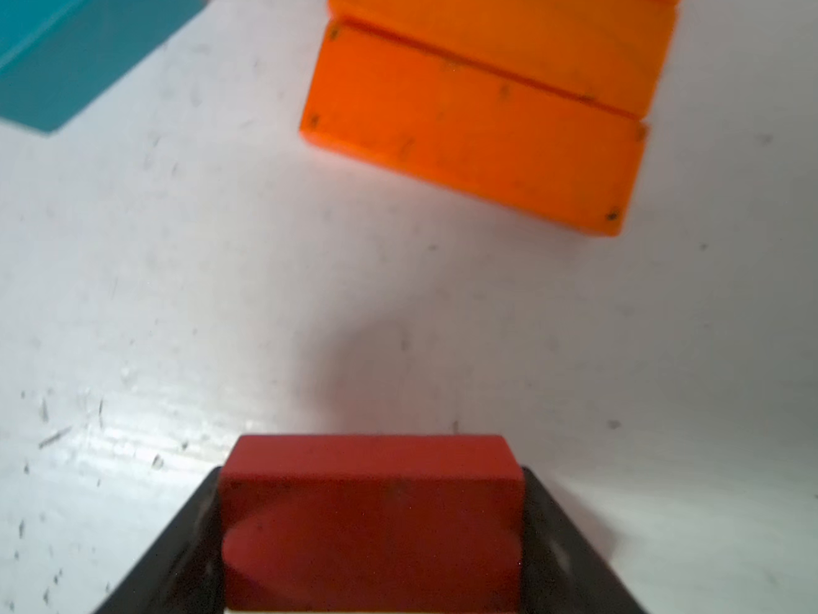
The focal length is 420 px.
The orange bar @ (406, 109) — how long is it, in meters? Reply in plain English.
close to 0.088 m
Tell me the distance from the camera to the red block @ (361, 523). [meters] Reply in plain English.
About 0.081 m from the camera.
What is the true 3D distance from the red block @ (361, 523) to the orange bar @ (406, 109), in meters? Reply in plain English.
Around 0.089 m, point to point.
